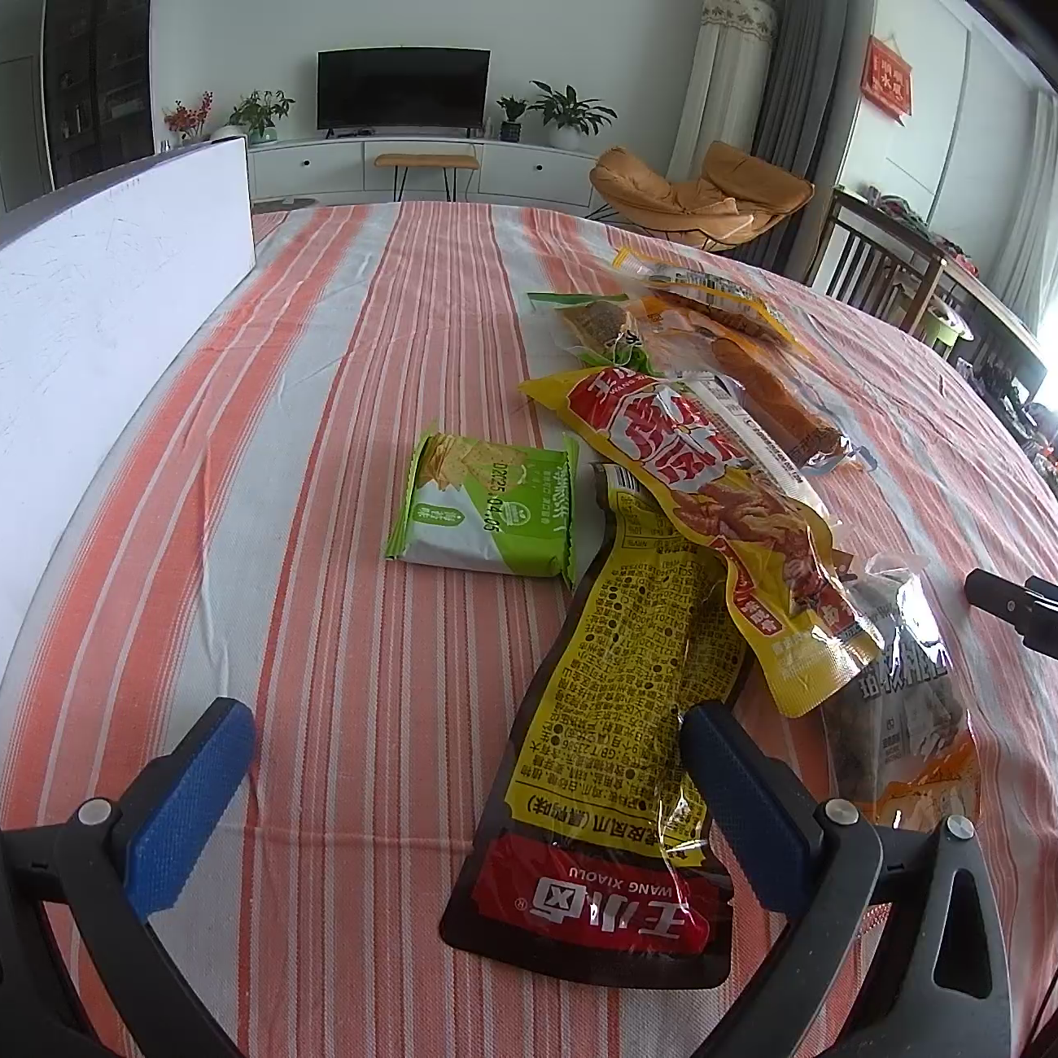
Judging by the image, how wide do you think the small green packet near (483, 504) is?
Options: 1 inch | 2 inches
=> 2 inches
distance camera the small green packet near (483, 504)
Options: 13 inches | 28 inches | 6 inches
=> 6 inches
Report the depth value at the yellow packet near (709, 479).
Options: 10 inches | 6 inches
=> 6 inches
